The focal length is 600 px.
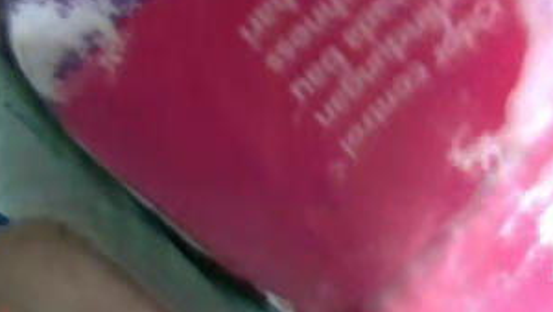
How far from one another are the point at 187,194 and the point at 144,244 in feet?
0.067

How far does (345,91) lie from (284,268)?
24 mm

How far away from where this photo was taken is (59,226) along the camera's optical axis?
7.8 cm

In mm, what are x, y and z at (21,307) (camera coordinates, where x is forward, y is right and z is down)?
(74, -33, 20)

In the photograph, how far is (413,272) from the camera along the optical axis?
7.8cm

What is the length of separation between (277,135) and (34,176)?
3.5cm

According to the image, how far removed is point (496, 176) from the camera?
3.02 inches

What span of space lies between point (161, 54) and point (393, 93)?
27 mm

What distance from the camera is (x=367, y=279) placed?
0.255 ft

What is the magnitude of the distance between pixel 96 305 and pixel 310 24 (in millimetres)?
45

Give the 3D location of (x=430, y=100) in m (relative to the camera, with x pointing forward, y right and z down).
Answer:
(0.072, 0.017, -0.006)

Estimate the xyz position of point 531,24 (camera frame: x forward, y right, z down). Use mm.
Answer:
(74, 29, -15)

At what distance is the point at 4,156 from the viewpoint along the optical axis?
7.6 centimetres

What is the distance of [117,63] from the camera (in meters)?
0.061

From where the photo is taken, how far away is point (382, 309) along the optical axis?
0.080 m

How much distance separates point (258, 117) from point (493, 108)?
0.028 metres

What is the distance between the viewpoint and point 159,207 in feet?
0.240

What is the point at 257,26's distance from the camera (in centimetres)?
6.3
